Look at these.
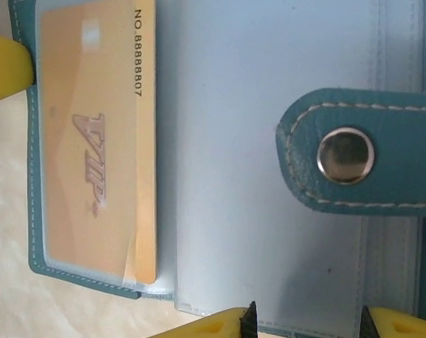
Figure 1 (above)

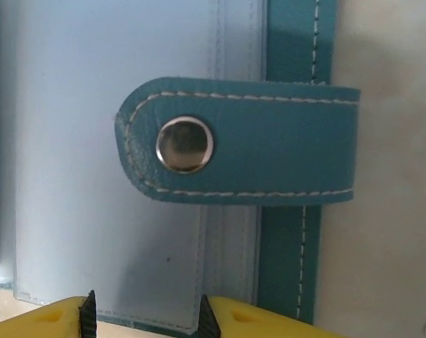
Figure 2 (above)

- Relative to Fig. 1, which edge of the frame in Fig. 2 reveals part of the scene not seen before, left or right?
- Right
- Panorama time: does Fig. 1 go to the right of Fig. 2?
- No
